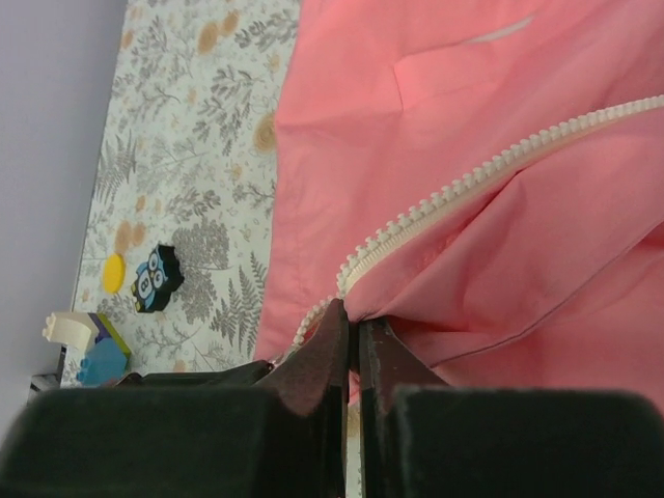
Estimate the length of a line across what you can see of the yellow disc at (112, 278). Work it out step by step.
Real size ≈ 4.9 cm
Edges: (111, 293), (116, 254)
Size in the image = √((116 - 111)² + (293 - 254)²) = 39 px
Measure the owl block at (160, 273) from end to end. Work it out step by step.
Real size ≈ 7.4 cm
Edges: (135, 309), (174, 254)
Size in the image = √((174 - 135)² + (309 - 254)²) = 67 px
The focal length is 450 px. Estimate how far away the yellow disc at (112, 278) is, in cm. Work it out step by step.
Distance from the camera = focal length × real size / size in the image = 450 × 4.9 / 39 = 56.5 cm
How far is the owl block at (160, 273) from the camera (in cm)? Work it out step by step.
Distance from the camera = focal length × real size / size in the image = 450 × 7.4 / 67 = 49.7 cm
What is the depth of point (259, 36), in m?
0.43
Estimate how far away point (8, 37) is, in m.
0.63
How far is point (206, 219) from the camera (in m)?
0.45
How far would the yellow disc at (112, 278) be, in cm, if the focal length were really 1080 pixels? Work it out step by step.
Distance from the camera = focal length × real size / size in the image = 1080 × 4.9 / 39 = 135.7 cm
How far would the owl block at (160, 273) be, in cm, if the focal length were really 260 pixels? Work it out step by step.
Distance from the camera = focal length × real size / size in the image = 260 × 7.4 / 67 = 28.7 cm
